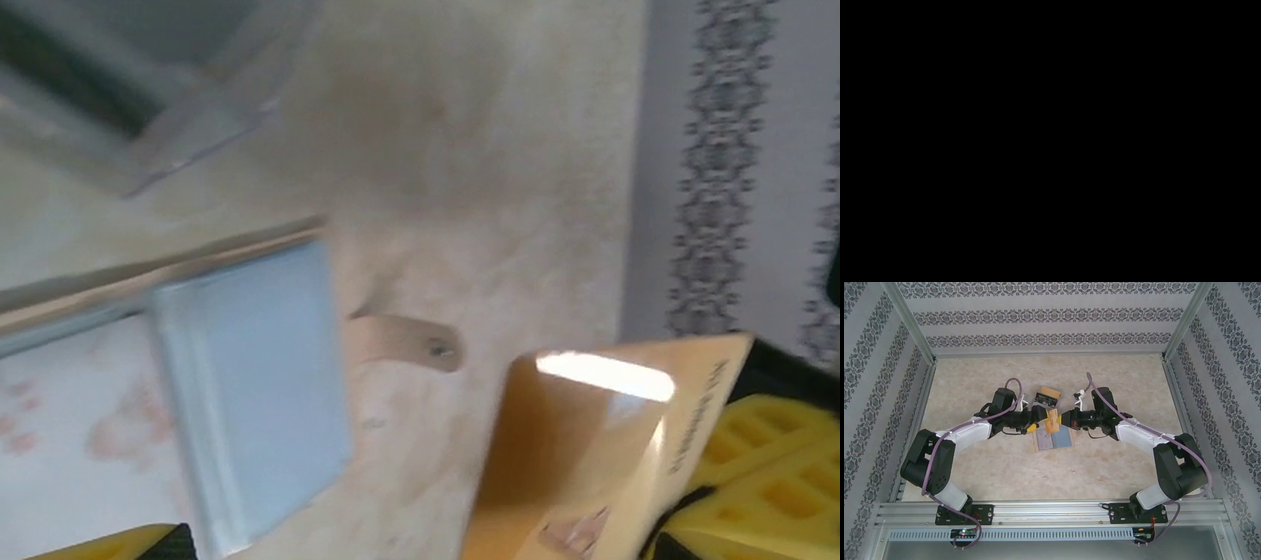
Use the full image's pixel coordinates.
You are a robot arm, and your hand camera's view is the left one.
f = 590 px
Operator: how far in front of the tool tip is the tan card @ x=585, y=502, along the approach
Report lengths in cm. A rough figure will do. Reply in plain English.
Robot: The fingertips would draw even with the tan card @ x=585, y=502 after a forward move of 1 centimeter.
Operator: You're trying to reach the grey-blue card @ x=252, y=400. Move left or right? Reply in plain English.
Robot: With respect to the fingers, the grey-blue card @ x=252, y=400 is located on the left.
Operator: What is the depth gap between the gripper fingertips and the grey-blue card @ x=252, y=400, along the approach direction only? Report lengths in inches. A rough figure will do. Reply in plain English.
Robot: Measured along the approach axis, the fingertips are short of the grey-blue card @ x=252, y=400 by 4 inches.
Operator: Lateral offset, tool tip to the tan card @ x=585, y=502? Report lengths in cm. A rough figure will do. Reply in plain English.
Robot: The left-right offset of the tan card @ x=585, y=502 with respect to the end effector is 3 centimeters to the right.
